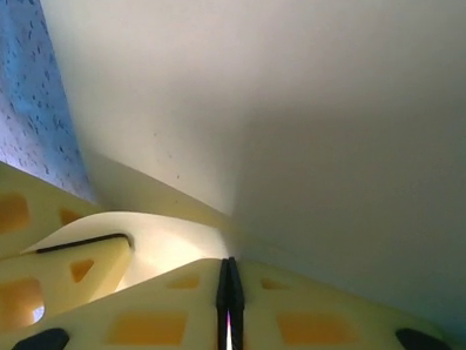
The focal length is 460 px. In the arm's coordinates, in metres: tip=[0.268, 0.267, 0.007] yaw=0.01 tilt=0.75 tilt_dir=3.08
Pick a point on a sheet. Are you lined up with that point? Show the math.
Sheet: at (339, 59)
Spot straight below the gripper: (236, 276)
Error right in the picture ≈ 0.021 m
Error up in the picture ≈ 0.051 m
Picture right, in the arm's axes = (cos(yaw), sin(yaw)) = (cos(0.01), sin(0.01)) = (1.000, 0.010)
Picture up, in the arm's axes = (-sin(yaw), cos(yaw)) = (-0.010, 1.000)
Move = error right × picture right + error up × picture up = 0.021 × (1.000, 0.010) + 0.051 × (-0.010, 1.000) = (0.020, 0.051) m
Goal = tip + move = (0.268, 0.267) + (0.020, 0.051) = (0.288, 0.318) m
Distance to move = √(0.020² + 0.051²) = 0.055 m
Lined up (within 0.02 m)? 0.055 ≥ 0.02, so no
